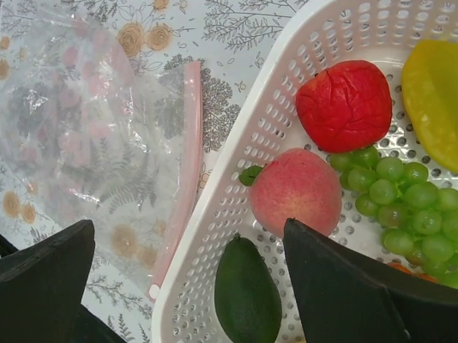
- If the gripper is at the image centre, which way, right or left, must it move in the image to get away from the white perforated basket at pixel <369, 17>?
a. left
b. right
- a
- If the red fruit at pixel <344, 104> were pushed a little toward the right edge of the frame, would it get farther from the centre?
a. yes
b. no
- a
